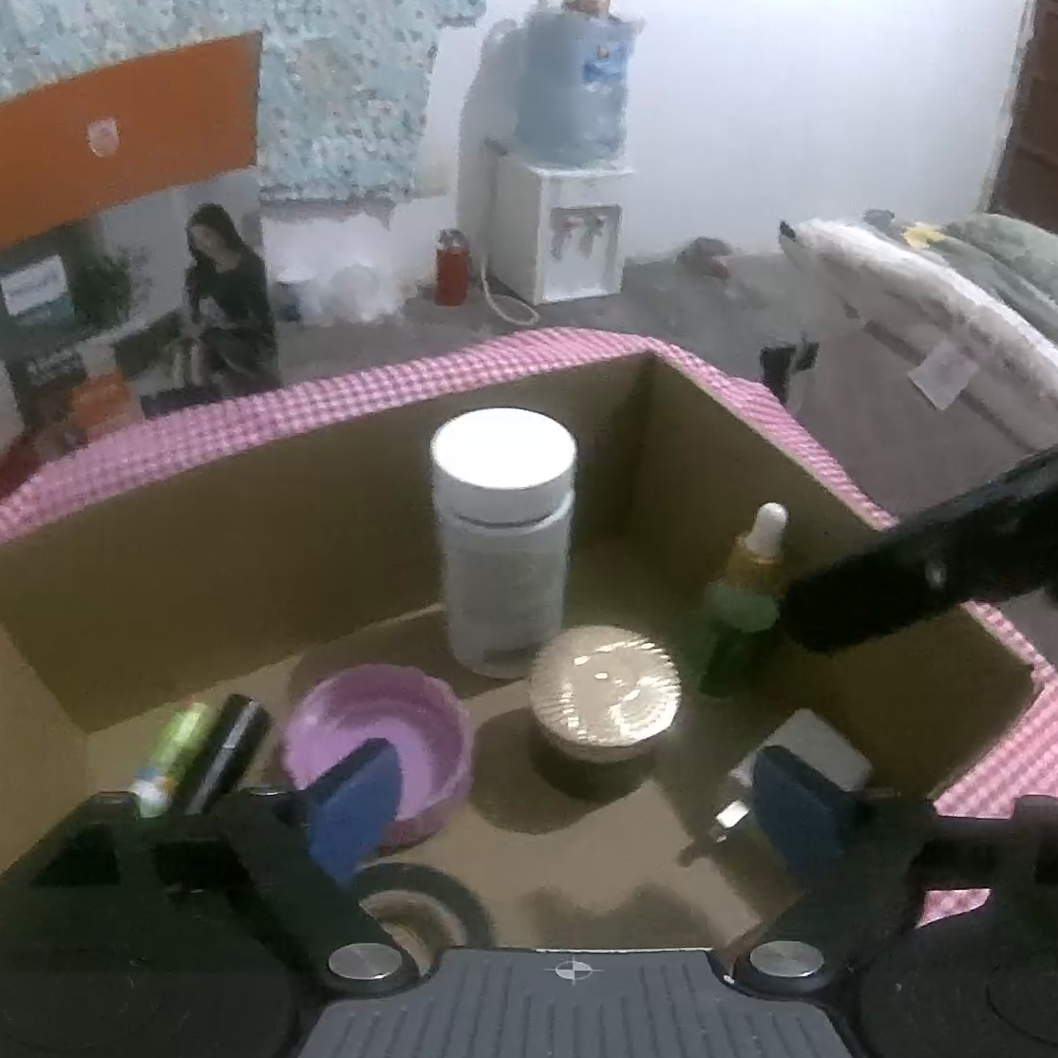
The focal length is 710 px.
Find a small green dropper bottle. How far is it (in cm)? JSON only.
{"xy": [741, 603], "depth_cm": 27.2}
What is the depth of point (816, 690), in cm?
28.3
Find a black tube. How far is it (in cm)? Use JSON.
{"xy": [227, 750], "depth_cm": 24.6}
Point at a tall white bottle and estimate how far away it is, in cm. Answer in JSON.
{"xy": [502, 541], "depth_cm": 25.6}
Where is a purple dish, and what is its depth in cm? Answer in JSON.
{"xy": [346, 719], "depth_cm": 27.0}
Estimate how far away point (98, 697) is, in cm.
24.7
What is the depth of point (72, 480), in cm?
33.9
